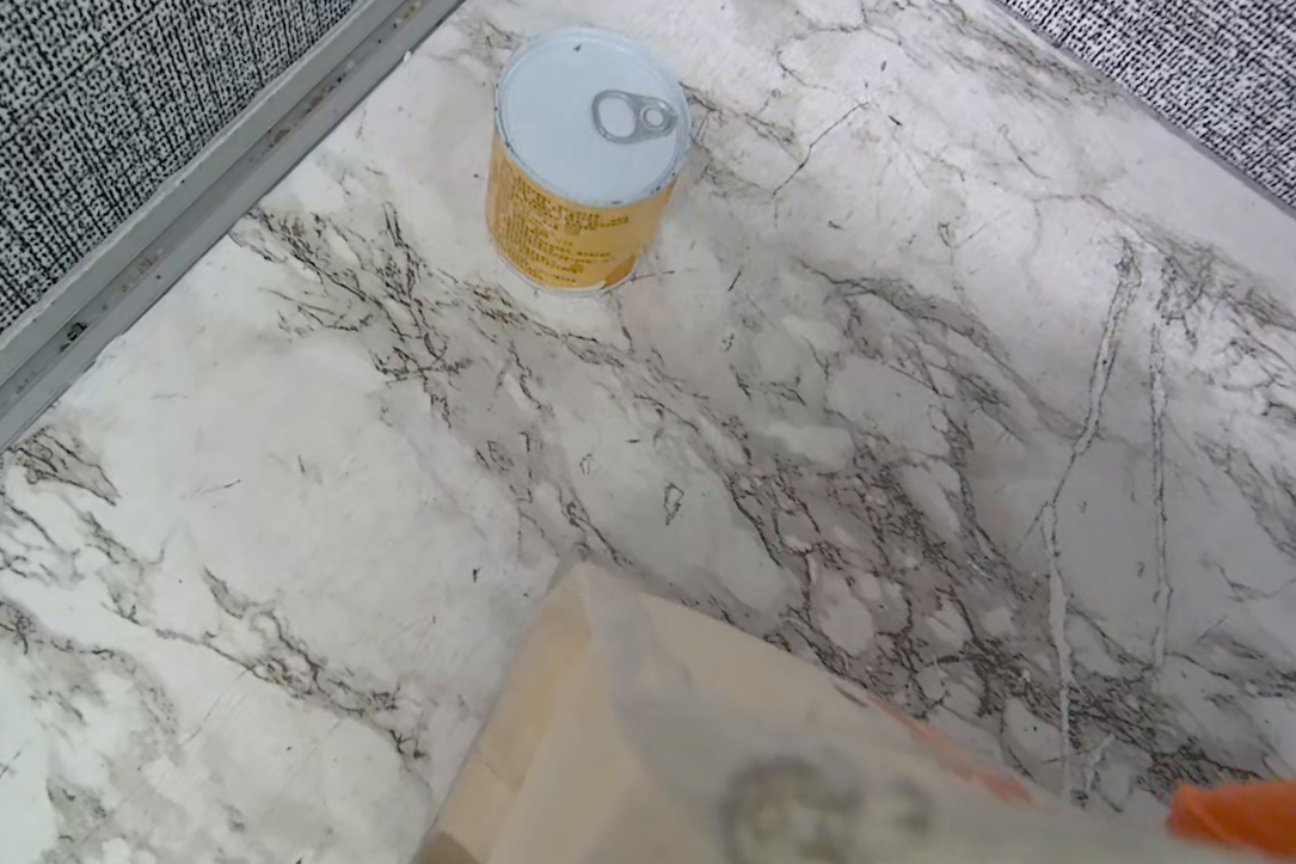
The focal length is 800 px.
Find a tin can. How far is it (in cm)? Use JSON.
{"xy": [587, 157], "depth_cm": 29.2}
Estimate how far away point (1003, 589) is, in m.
0.336
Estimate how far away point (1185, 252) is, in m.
0.408
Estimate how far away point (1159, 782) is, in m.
0.322
